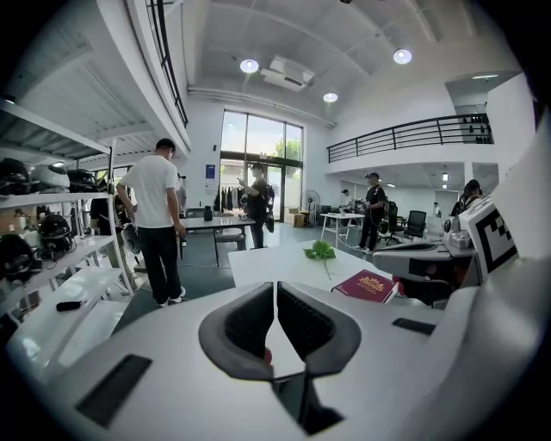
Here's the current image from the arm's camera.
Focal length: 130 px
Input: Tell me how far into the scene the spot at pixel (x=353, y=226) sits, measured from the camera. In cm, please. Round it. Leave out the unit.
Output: 336
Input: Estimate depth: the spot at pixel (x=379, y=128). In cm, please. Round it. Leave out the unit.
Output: 344
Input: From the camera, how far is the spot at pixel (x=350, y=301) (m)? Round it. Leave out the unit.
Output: 0.06
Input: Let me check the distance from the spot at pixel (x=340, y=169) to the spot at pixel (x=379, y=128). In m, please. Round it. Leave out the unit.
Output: 2.31
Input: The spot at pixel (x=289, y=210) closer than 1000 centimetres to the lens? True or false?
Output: true
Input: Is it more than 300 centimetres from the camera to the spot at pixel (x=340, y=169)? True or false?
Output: true
